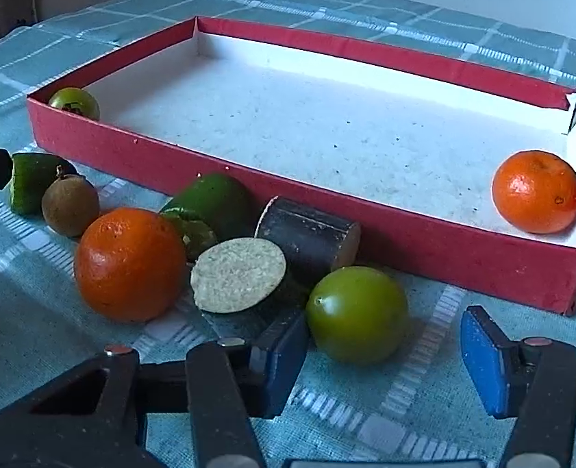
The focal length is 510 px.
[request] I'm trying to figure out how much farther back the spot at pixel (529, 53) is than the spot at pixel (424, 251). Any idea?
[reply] With the spot at pixel (424, 251) set to zero depth, the spot at pixel (529, 53) sits at 28.7 centimeters.
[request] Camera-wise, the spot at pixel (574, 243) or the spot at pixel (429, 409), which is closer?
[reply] Between the spot at pixel (574, 243) and the spot at pixel (429, 409), the one that comes first in depth is the spot at pixel (429, 409).
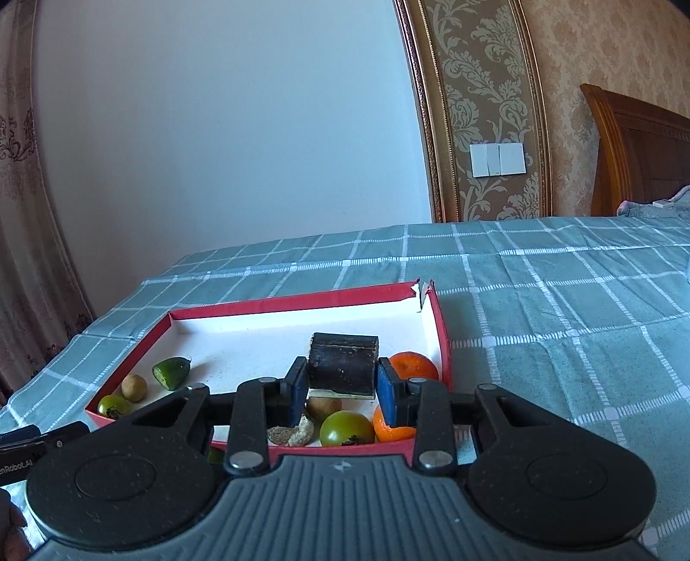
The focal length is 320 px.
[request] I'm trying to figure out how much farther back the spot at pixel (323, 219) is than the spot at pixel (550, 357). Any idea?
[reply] With the spot at pixel (550, 357) set to zero depth, the spot at pixel (323, 219) sits at 64.1 centimeters.
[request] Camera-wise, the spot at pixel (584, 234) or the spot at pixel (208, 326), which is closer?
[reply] Between the spot at pixel (584, 234) and the spot at pixel (208, 326), the one that comes first in depth is the spot at pixel (208, 326).
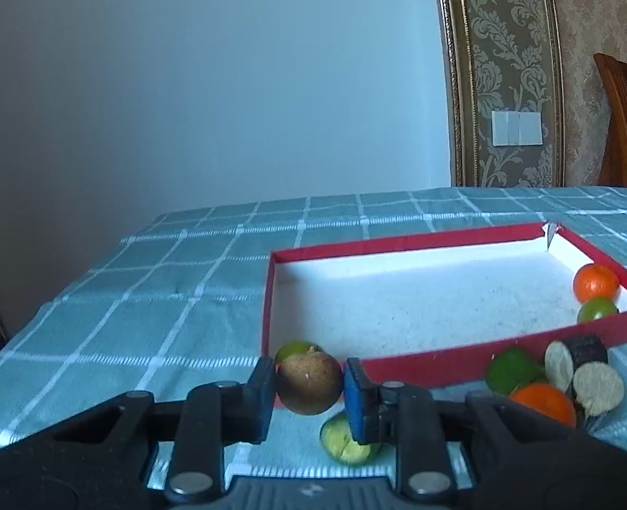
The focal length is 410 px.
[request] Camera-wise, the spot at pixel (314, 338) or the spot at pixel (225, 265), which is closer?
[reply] Between the spot at pixel (314, 338) and the spot at pixel (225, 265), the one that comes first in depth is the spot at pixel (314, 338).
